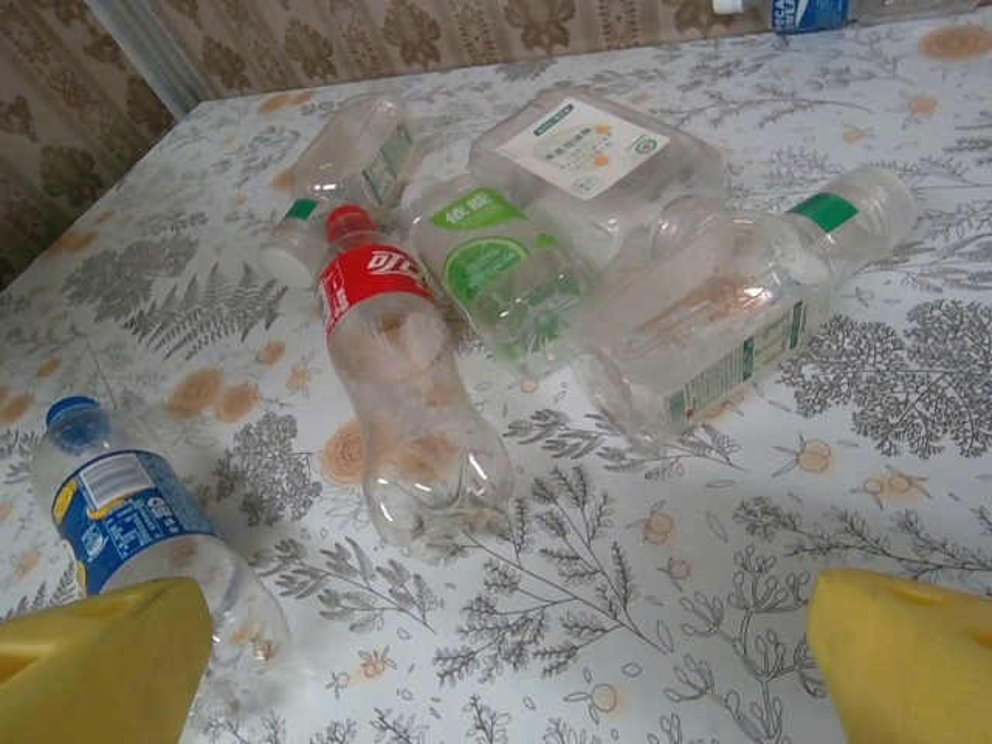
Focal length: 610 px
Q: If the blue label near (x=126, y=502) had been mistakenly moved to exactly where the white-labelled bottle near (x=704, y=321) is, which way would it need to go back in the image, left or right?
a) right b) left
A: b) left
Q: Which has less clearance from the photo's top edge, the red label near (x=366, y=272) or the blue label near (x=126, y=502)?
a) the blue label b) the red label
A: b) the red label
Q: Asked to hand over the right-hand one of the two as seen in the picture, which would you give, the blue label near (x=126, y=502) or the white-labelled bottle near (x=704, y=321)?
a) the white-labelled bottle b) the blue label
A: a) the white-labelled bottle
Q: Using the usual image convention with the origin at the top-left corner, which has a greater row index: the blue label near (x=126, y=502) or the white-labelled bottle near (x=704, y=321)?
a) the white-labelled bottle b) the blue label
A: b) the blue label
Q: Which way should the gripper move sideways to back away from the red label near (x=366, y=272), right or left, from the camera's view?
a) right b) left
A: a) right
